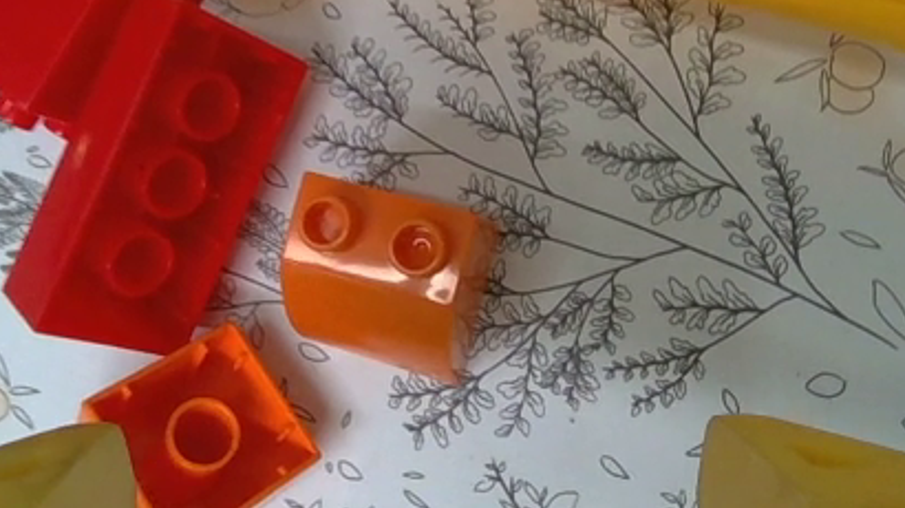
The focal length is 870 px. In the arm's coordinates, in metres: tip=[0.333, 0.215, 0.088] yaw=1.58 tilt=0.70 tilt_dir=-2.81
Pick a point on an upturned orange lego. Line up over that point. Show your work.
Upturned orange lego: pixel (206, 442)
Where the gripper would land: (511, 400)
Error right in the image ≈ -0.054 m
Error up in the image ≈ -0.007 m
Image right, in the arm's axes = (cos(yaw), sin(yaw)) = (cos(1.58), sin(1.58)) = (-0.009, 1.000)
Image up, in the arm's axes = (-sin(yaw), cos(yaw)) = (-1.000, -0.009)
Move = error right * image right + error up * image up = -0.054 * (-0.009, 1.000) + (-0.007) * (-1.000, -0.009) = (0.007, -0.054) m
Goal = tip + move = (0.333, 0.215) + (0.007, -0.054) = (0.340, 0.161) m
Distance to move = sqrt(0.007^2 + (-0.054)^2) = 0.054 m
Lined up before moving (within 0.02 m)? 0.054 >= 0.02, so no
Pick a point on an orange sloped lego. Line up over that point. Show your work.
Orange sloped lego: pixel (382, 268)
Where the gripper would land: (511, 400)
Error right in the image ≈ -0.016 m
Error up in the image ≈ 0.023 m
Image right, in the arm's axes = (cos(yaw), sin(yaw)) = (cos(1.58), sin(1.58)) = (-0.009, 1.000)
Image up, in the arm's axes = (-sin(yaw), cos(yaw)) = (-1.000, -0.009)
Move = error right * image right + error up * image up = -0.016 * (-0.009, 1.000) + 0.023 * (-1.000, -0.009) = (-0.023, -0.016) m
Goal = tip + move = (0.333, 0.215) + (-0.023, -0.016) = (0.310, 0.199) m
Distance to move = sqrt((-0.023)^2 + (-0.016)^2) = 0.028 m
Lined up before moving (within 0.02 m)? 0.028 >= 0.02, so no
